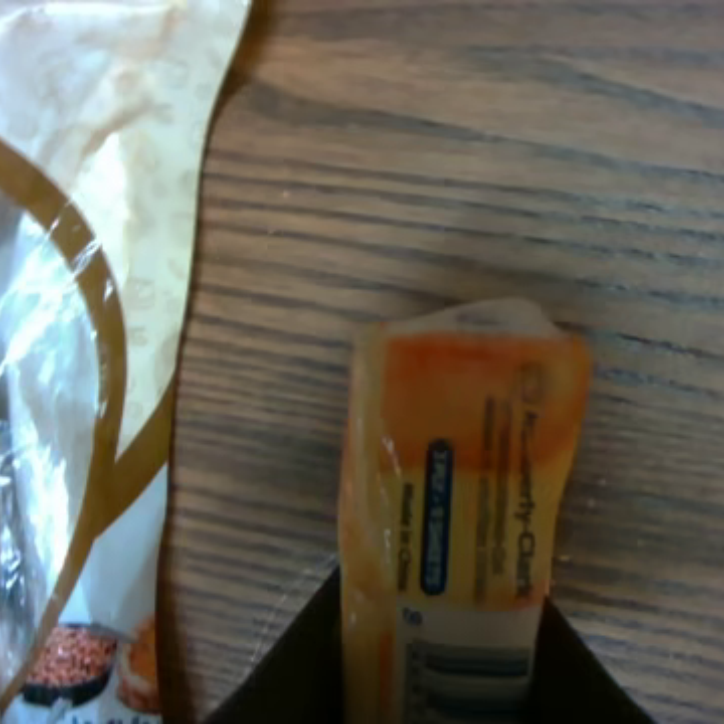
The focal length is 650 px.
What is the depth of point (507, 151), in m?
0.12
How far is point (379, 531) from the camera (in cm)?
6.7
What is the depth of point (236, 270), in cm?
12.1
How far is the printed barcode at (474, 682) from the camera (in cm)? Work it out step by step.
Real span ≈ 1.2 cm
Edge pixels: (405, 682), (527, 682)
Apparent span = 527 - 405 = 122 px
Distance from the camera = focal length · real span / apparent span = 650 · 1.2 / 122 = 6.4 cm
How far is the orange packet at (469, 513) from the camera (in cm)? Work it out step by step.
Real span ≈ 2.3 cm
Edge pixels: (341, 501), (553, 522)
Apparent span = √((553 - 341)² + (522 - 501)²) = 213 px
Distance from the camera = focal length · real span / apparent span = 650 · 2.3 / 213 = 7.0 cm
